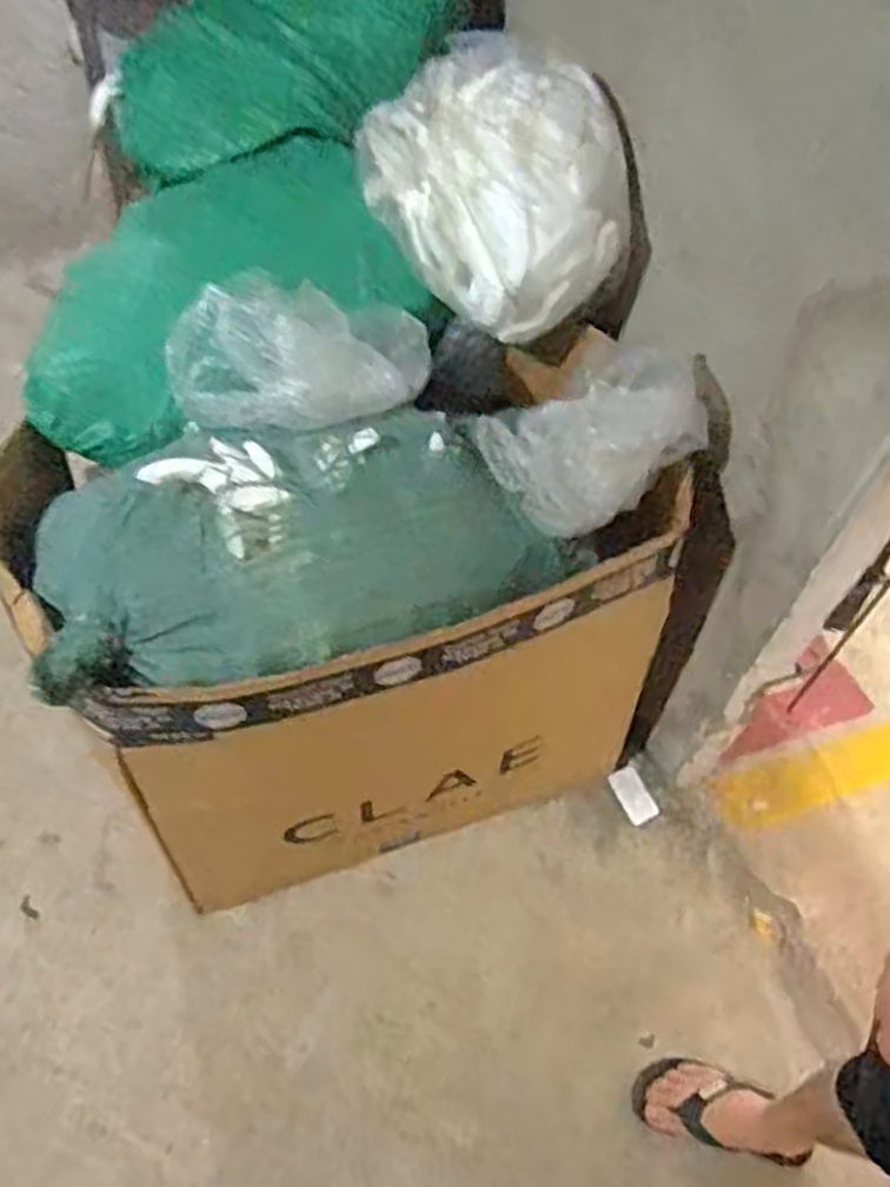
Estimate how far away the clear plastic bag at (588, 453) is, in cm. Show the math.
Opposite edges: (494, 480), (696, 382)
True size ≈ 28.2 cm
Size in the image = √((696 − 494)² + (480 − 382)²) = 225 px
Focal length ≈ 910 px
Depth = focal length × true size / size in the image = 910 × 28.2 / 225 = 114.1 cm
